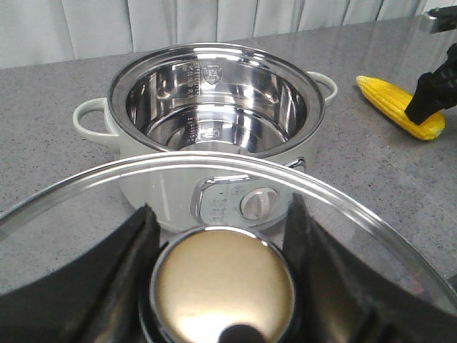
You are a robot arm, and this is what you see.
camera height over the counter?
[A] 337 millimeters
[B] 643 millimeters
[A] 337 millimeters
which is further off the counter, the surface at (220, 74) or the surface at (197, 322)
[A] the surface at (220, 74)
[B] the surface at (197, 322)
[B] the surface at (197, 322)
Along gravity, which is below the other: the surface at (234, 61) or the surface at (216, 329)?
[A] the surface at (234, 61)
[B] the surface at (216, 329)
[A] the surface at (234, 61)
